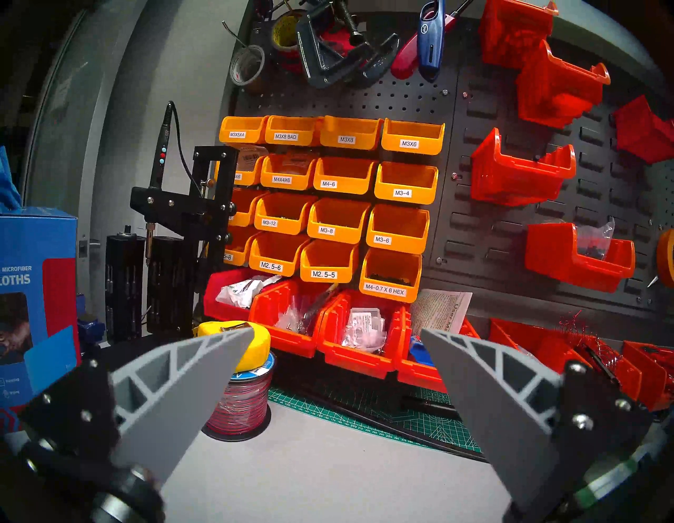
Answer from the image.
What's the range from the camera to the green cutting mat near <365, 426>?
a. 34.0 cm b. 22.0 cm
a
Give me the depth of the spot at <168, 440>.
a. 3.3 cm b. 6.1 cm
b
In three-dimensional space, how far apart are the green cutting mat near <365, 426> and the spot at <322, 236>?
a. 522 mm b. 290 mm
b
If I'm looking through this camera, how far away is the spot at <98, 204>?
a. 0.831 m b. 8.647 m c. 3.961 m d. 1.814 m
a
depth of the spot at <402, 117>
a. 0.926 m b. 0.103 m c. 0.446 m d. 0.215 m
c
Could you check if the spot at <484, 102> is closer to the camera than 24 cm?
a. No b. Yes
a
